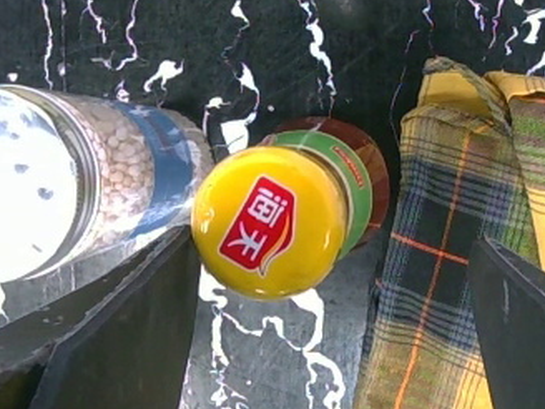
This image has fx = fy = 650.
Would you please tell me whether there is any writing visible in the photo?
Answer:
Yes, there is writing visible.
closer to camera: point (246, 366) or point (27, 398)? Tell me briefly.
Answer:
Pretty sure it's point (27, 398).
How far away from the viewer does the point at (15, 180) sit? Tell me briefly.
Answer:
I'd estimate 189 millimeters.
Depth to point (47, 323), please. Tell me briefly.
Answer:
I'd estimate 96 millimeters.
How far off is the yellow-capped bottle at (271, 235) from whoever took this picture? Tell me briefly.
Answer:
It's roughly 137 millimeters from the lens.
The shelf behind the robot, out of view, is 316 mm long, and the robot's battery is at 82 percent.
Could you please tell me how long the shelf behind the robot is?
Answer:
It is 316 mm long.
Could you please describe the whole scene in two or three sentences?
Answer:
A jar with a yellow lid bearing a red label stands in the middle of a dark surface with white marble-like veins. To its left is a clear container with a white lid, holding small pale pieces, and to its right is a plaid fabric item with a cord at the top. Dark gripper fingers reach in from the lower left and lower right.
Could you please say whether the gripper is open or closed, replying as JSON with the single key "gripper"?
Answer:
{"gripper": "open"}
